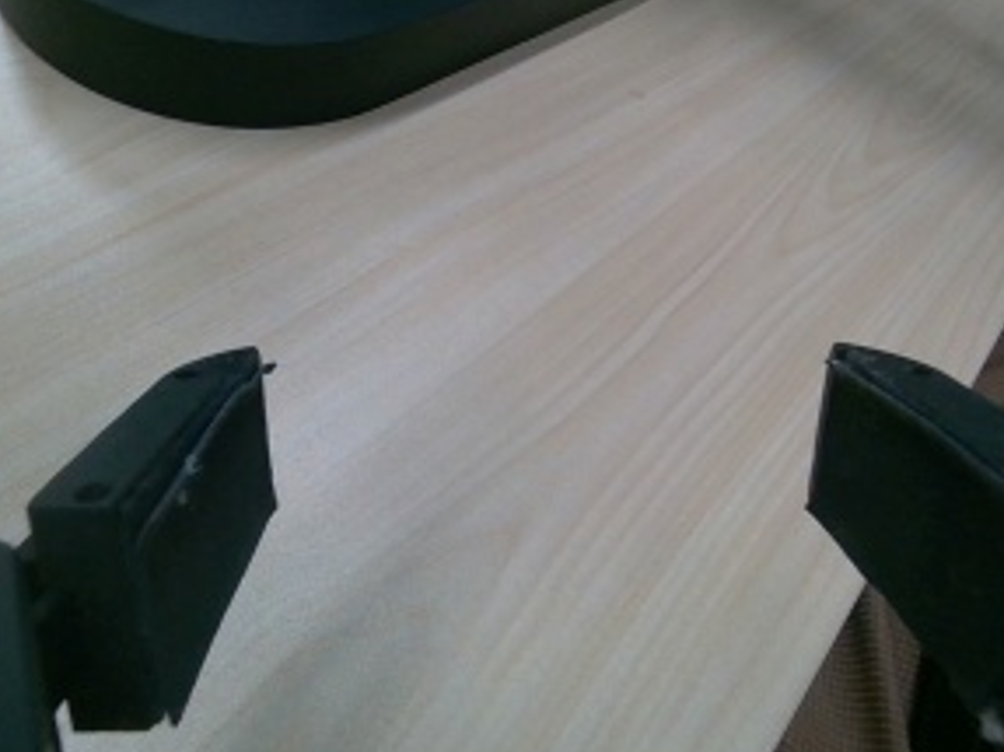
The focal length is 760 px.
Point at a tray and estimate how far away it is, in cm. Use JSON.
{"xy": [187, 50], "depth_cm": 20.1}
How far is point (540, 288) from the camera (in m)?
0.217
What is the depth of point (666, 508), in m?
0.185
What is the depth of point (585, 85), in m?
0.279
